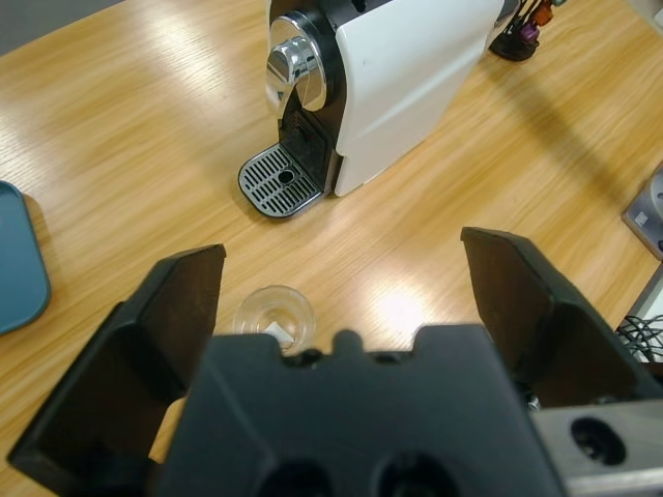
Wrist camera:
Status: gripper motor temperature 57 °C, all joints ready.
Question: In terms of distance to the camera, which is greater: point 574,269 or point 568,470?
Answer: point 574,269

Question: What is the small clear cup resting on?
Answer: It is resting on the wooden surface.

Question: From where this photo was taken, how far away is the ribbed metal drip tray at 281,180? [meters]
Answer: 0.365 metres

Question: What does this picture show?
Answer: A dark gripper reaches over a wooden surface that holds a white and black coffee machine, a small clear cup and part of a blue tray.

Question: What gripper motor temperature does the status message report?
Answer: It reports 57 °C.

